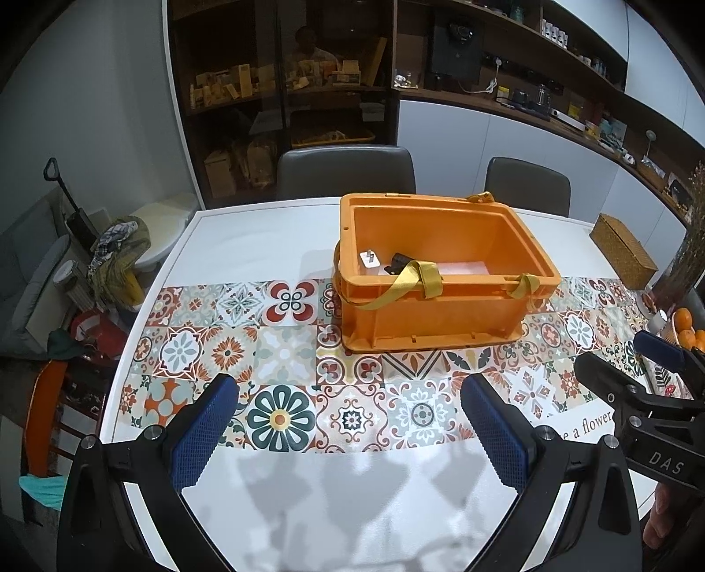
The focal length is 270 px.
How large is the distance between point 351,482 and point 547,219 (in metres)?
0.87

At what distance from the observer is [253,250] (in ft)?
1.76

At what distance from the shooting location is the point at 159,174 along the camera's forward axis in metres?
1.17

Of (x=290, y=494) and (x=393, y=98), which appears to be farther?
(x=393, y=98)

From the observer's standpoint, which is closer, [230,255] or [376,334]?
[376,334]

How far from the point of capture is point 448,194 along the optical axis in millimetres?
1081

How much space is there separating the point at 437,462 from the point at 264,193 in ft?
4.00

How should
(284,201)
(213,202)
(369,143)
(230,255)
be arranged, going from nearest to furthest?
(230,255) → (284,201) → (369,143) → (213,202)

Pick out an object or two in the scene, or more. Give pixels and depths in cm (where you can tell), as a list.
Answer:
- red stool (49, 396)
- orange plastic crate (441, 317): 33.9 cm
- small white plug adapter (369, 260): 42.4 cm
- flat white sheet (461, 268)

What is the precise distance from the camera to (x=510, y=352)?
1.233ft

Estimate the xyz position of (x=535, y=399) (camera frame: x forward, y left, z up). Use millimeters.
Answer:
(319, -282, -152)

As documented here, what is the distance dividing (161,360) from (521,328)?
0.59m

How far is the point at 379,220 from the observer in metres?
0.41

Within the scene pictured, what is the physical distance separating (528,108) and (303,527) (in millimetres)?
1753

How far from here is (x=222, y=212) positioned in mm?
650

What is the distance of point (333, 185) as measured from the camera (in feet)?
2.26

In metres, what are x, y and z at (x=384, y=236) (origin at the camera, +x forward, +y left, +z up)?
(0.438, -0.059, 0.104)

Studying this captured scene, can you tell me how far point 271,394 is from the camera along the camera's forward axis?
1.117 feet
